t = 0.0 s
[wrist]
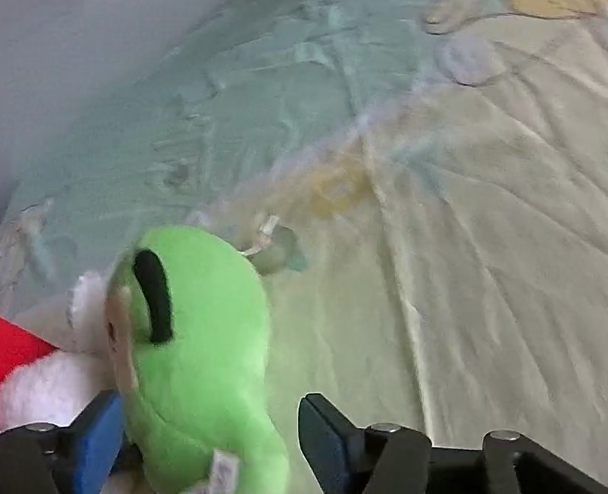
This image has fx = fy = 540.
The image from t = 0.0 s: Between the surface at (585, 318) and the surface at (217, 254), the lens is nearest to the surface at (585, 318).
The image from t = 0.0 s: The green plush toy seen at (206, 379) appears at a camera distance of 187 mm.
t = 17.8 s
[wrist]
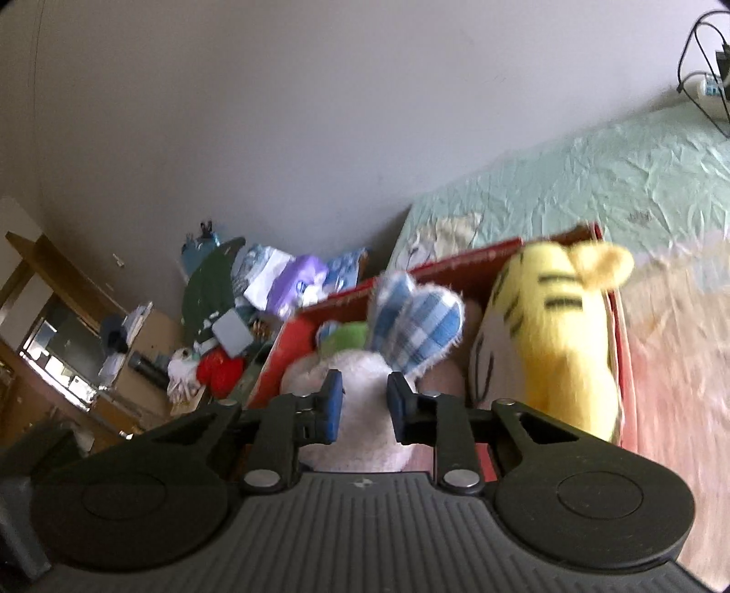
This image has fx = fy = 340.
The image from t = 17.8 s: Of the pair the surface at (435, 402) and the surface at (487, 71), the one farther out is the surface at (487, 71).
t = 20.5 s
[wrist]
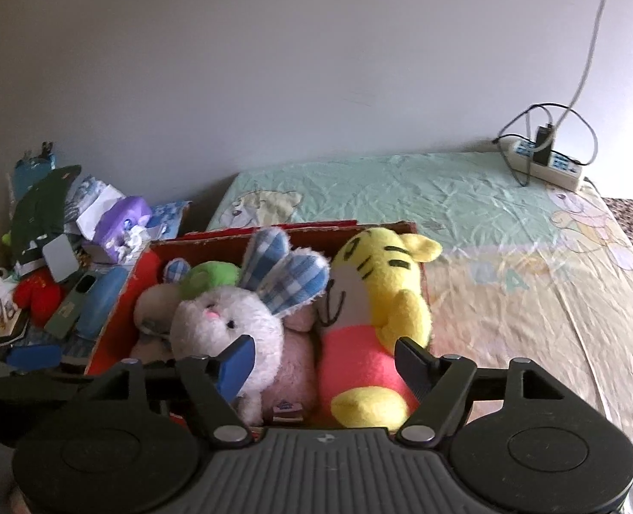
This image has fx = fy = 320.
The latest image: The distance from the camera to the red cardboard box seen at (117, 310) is 267 mm.
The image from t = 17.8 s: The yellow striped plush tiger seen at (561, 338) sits 109 mm from the camera.
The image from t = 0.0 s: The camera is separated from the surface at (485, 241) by 206 mm.
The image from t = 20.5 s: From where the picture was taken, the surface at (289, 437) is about 55 mm away.
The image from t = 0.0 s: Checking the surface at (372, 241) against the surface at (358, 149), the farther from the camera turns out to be the surface at (358, 149).
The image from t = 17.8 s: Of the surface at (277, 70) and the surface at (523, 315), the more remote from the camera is the surface at (277, 70).
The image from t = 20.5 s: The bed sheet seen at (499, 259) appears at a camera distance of 381 mm.
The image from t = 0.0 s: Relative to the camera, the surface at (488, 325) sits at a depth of 188 mm.
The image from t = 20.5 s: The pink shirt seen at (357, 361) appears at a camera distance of 195 mm.
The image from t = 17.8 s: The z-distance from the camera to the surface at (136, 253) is 1199 mm.
